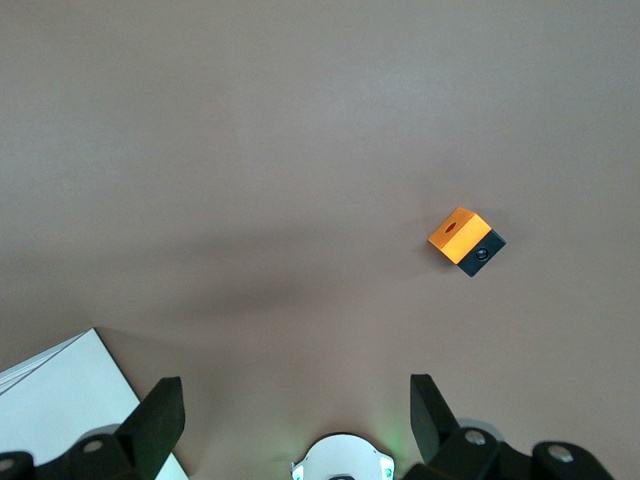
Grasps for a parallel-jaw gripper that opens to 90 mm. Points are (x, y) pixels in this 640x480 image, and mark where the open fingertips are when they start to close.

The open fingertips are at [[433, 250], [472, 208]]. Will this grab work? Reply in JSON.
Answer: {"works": true}

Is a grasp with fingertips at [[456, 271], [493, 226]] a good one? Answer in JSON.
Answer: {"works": true}

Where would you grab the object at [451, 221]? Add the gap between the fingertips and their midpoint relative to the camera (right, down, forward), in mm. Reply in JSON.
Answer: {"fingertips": [[447, 264], [485, 217]], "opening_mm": 88, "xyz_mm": [216, 0, 578]}

